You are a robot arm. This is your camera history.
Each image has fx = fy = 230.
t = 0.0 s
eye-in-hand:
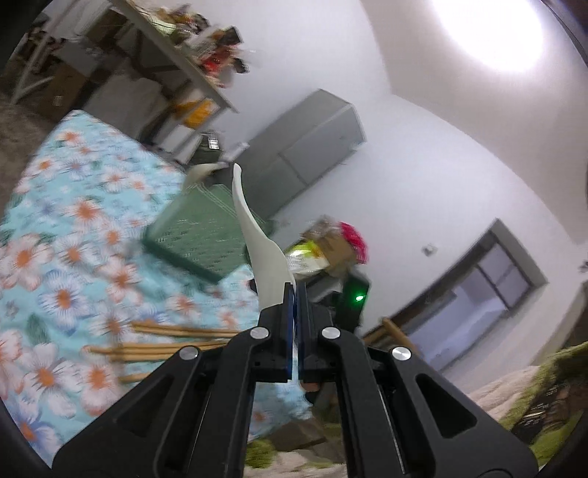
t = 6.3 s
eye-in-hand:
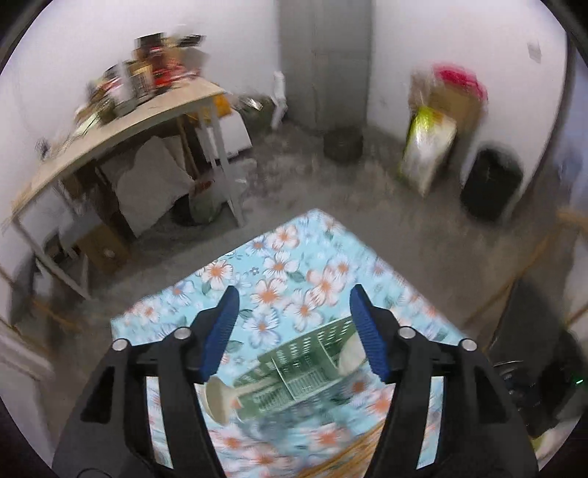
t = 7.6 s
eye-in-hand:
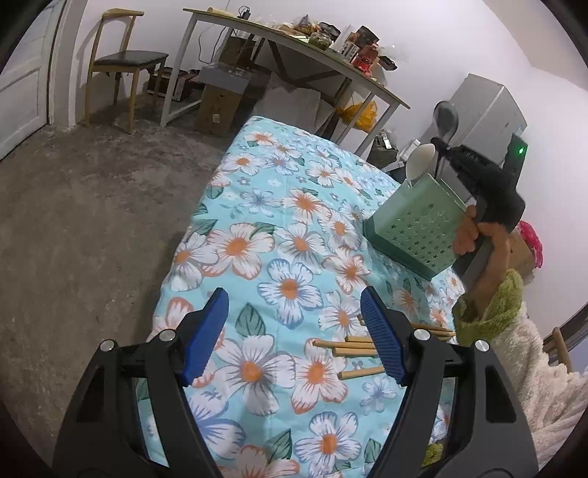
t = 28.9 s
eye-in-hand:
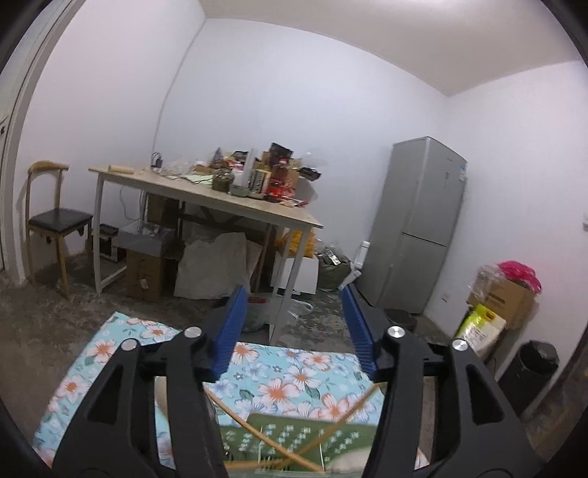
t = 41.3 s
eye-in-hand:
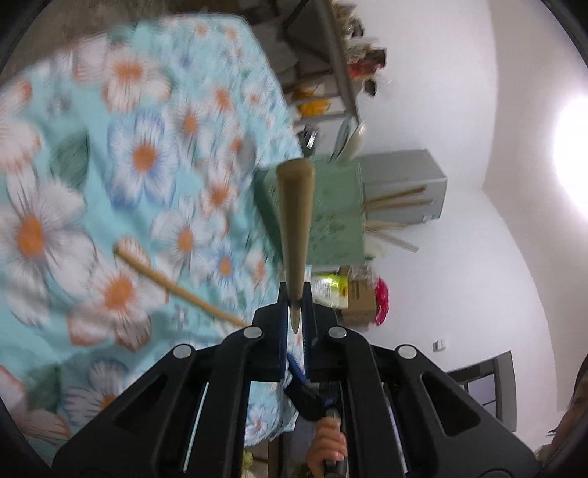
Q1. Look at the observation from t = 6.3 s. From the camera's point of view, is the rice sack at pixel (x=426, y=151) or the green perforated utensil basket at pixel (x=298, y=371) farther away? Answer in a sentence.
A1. The rice sack is further away.

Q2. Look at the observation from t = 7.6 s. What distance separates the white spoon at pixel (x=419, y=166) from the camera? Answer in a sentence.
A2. The camera is 0.25 meters from the white spoon at pixel (x=419, y=166).

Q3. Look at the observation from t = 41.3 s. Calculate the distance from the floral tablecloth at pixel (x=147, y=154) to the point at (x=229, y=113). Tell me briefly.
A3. Close to 0.12 meters.

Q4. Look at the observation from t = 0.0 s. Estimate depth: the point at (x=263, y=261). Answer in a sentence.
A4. It's roughly 0.15 meters from the lens.

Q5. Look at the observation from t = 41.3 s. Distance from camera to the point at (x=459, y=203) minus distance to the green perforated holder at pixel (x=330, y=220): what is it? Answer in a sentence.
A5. It's 2.12 meters deeper.

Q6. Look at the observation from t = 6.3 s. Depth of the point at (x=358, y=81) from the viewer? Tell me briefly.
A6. About 1.67 meters from the camera.

